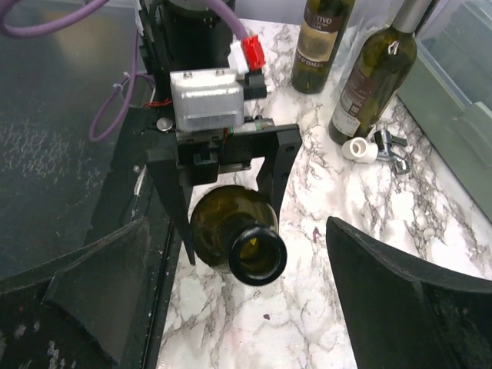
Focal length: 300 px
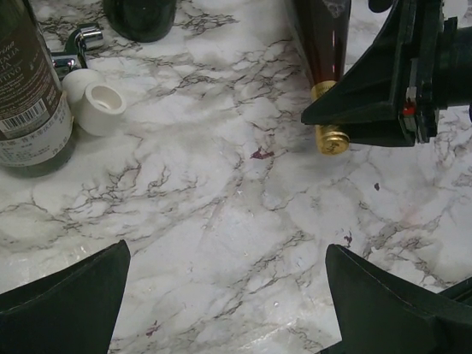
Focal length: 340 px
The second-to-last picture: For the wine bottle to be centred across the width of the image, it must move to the left.
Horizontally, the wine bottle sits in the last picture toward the left.
